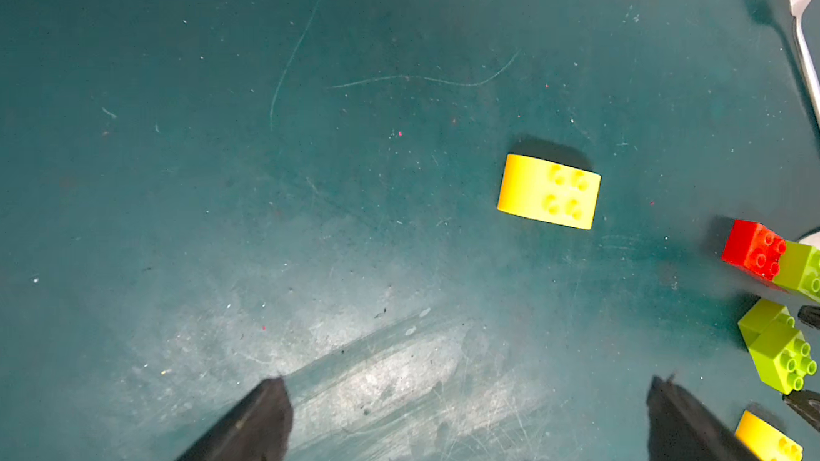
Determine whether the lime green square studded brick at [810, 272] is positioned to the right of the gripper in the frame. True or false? true
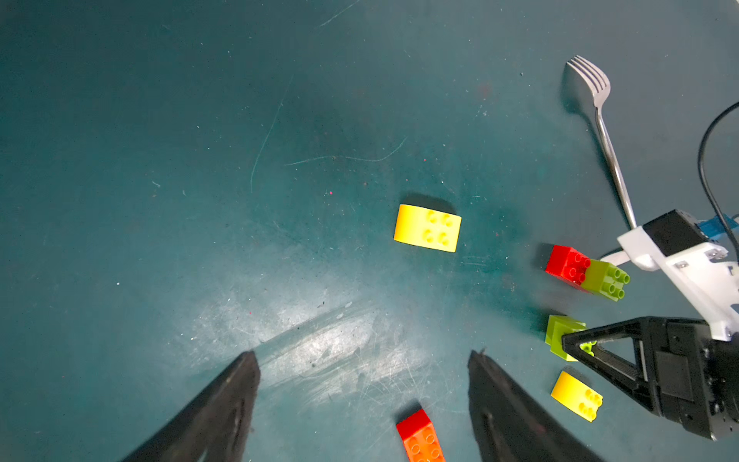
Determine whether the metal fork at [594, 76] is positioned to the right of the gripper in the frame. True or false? true
